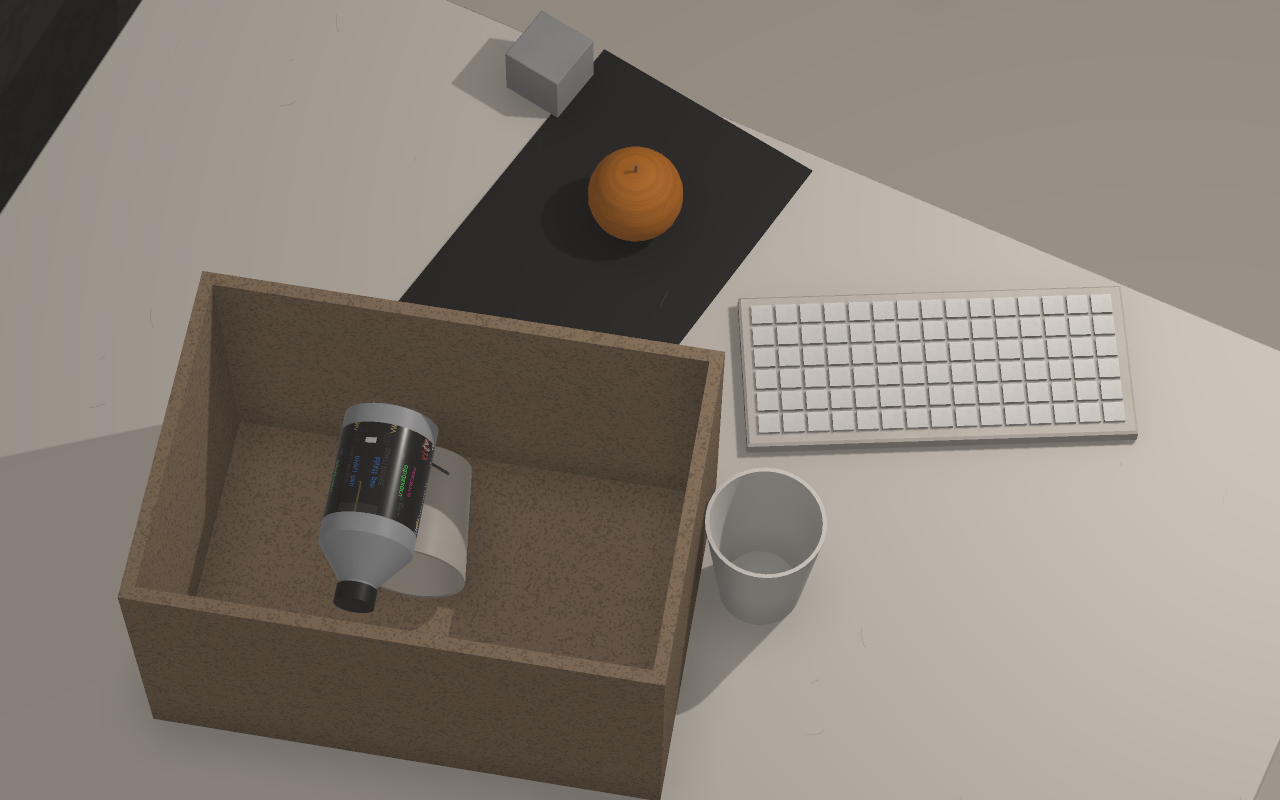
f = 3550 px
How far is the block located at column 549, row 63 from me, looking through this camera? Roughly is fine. 2.8 metres.
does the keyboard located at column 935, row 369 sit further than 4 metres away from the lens No.
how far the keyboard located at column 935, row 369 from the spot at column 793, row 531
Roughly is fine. 0.2 metres.
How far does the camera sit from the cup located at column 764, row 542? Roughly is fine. 2.7 metres.
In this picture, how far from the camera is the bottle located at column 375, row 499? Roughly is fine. 2.5 metres.
